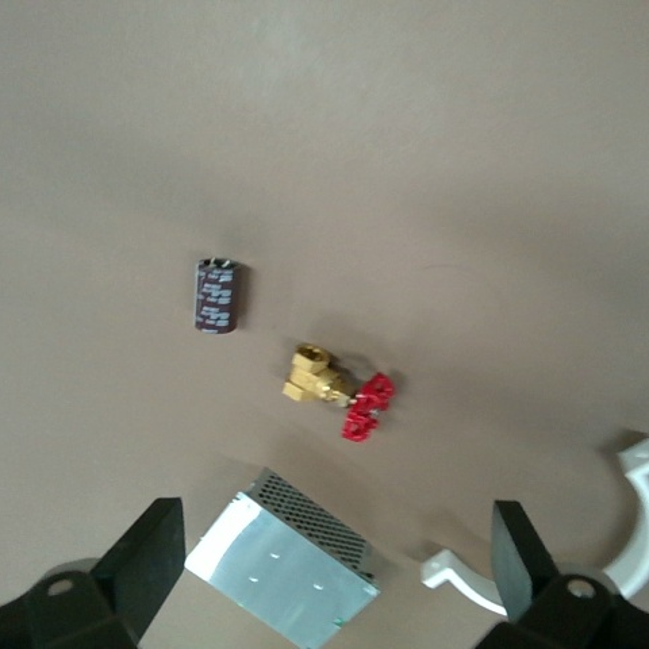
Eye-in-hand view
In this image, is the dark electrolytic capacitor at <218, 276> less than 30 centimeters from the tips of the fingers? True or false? true
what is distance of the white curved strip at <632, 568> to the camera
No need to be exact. approx. 37 centimeters
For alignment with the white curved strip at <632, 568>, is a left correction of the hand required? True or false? false
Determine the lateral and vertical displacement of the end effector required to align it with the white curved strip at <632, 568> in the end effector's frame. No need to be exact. right 20 centimeters, then down 13 centimeters
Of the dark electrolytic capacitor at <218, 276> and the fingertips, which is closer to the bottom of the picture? the fingertips
